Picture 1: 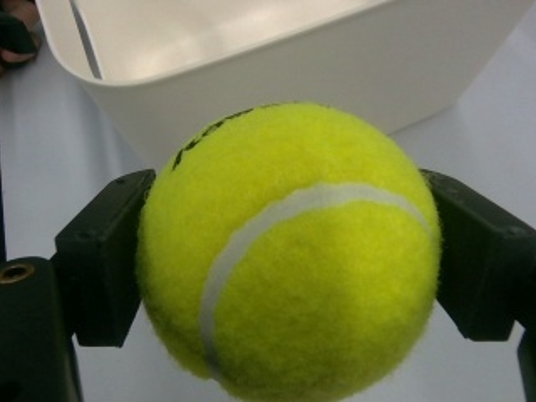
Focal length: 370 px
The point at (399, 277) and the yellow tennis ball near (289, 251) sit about 0.02 m from each other.
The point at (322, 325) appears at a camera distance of 0.06 m.
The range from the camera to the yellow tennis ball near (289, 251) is 0.06 m.
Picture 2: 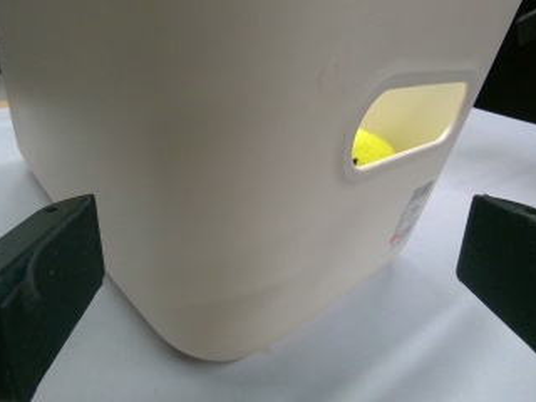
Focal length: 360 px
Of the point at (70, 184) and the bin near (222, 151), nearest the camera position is the bin near (222, 151).
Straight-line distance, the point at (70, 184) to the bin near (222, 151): 0.12 m.
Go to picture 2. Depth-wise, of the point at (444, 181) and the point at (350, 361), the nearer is the point at (350, 361).
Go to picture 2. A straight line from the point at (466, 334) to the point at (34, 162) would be 0.28 m long.
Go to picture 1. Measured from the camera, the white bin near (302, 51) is 0.15 m away.
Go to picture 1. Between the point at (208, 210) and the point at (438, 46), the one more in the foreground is the point at (208, 210).
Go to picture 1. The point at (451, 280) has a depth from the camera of 0.09 m.
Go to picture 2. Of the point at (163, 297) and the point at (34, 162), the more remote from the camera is the point at (34, 162).
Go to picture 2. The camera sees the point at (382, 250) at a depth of 0.21 m.
